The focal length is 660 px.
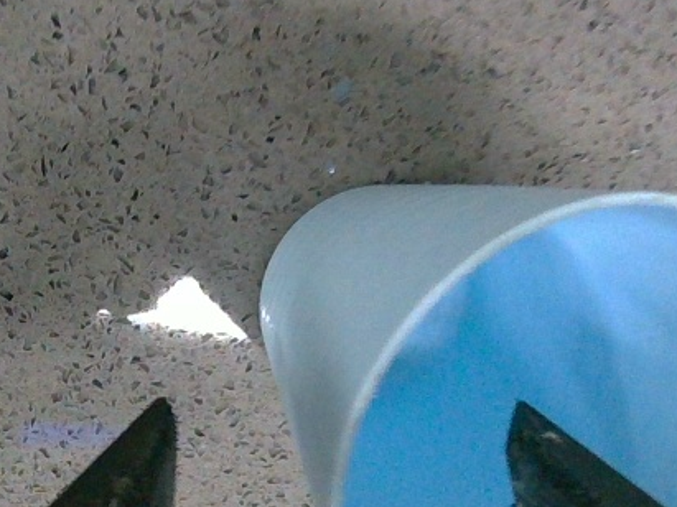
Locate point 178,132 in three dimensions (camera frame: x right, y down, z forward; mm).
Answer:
(-36, -27, 146)

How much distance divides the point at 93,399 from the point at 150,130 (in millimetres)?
65

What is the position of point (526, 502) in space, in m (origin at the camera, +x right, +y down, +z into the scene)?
(0.027, 0.036, 0.094)

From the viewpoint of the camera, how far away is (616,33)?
18.0 cm

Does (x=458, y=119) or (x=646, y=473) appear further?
(x=458, y=119)

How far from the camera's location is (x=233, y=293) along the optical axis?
0.520 ft

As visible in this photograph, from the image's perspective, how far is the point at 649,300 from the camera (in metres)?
0.124

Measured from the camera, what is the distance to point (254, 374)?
165mm

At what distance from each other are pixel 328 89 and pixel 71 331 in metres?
0.082

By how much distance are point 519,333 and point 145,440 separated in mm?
100

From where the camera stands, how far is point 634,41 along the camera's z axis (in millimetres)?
183

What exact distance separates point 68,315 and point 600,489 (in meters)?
0.115

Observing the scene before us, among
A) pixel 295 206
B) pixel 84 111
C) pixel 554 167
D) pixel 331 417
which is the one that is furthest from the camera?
pixel 554 167

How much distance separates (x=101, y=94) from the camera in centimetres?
13.9

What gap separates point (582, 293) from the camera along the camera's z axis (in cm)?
14.1

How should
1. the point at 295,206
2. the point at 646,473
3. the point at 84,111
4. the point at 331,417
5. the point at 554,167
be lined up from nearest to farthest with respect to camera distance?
1. the point at 331,417
2. the point at 646,473
3. the point at 84,111
4. the point at 295,206
5. the point at 554,167

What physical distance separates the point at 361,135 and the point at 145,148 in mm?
51

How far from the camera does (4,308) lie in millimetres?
140

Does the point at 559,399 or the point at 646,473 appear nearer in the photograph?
the point at 646,473

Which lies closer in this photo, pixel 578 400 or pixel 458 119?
pixel 578 400

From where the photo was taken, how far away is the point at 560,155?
181 millimetres

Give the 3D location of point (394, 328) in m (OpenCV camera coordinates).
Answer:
(0.007, 0.009, 0.083)
